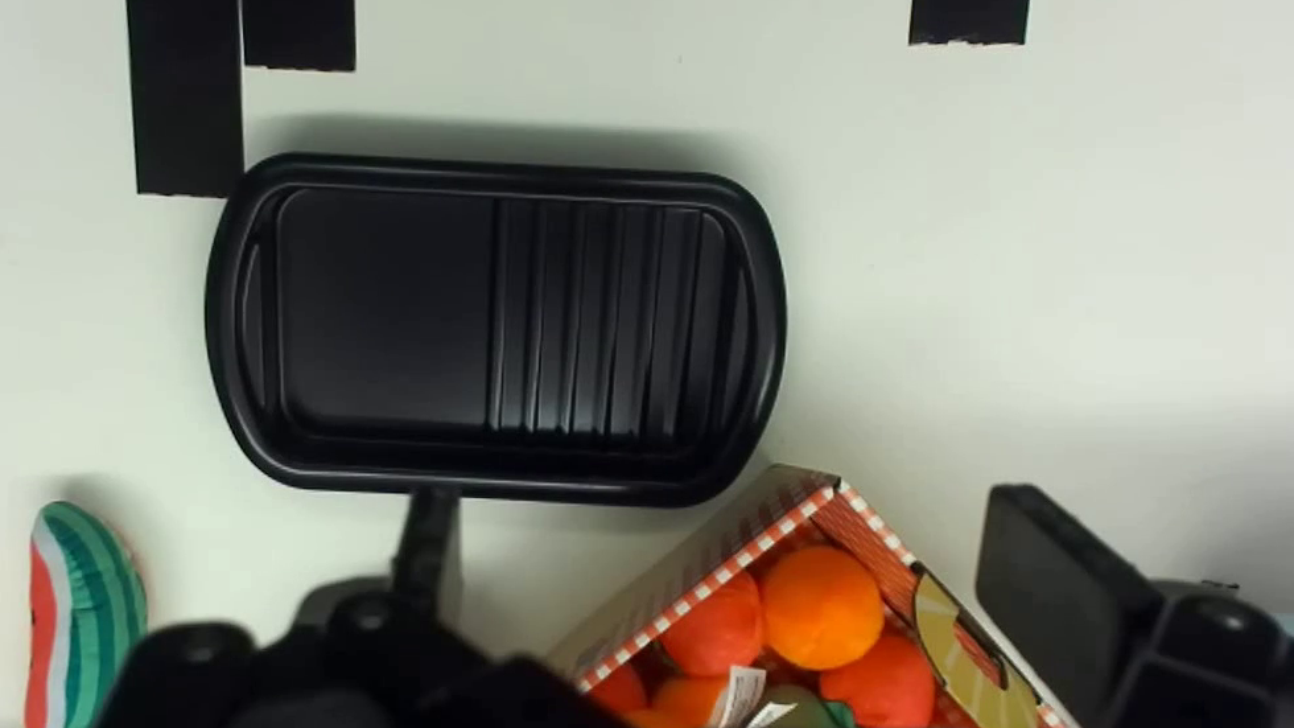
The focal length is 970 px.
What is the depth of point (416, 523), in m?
0.139
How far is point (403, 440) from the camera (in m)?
0.468
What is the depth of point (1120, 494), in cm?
47.4
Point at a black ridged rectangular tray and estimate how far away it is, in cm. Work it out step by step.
Location: (499, 327)
Edges: (206, 315), (781, 345)
Apparent size = sqrt((781 - 206)^2 + (345 - 315)^2) = 576 px
Actual size ≈ 25.7 cm
Depth = focal length * actual size / apparent size = 970 * 25.7 / 576 = 43.3 cm
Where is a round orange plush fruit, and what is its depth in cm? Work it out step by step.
Location: (821, 604)
Edges: (814, 546), (829, 668)
Apparent size = sqrt((829 - 814)^2 + (668 - 546)^2) = 123 px
Actual size ≈ 5.5 cm
Depth = focal length * actual size / apparent size = 970 * 5.5 / 123 = 43.4 cm
